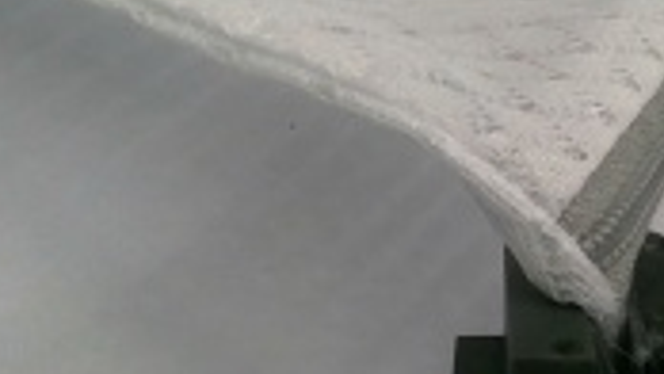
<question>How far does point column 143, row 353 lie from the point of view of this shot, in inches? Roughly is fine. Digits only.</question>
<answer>5</answer>
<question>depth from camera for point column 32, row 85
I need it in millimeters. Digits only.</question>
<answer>143</answer>
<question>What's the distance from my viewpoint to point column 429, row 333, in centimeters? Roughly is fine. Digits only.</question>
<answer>14</answer>
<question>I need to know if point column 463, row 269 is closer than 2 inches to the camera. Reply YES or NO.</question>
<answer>NO.</answer>
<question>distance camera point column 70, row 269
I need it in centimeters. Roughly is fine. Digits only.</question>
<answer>13</answer>
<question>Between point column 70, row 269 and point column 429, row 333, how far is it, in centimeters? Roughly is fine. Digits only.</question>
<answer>6</answer>
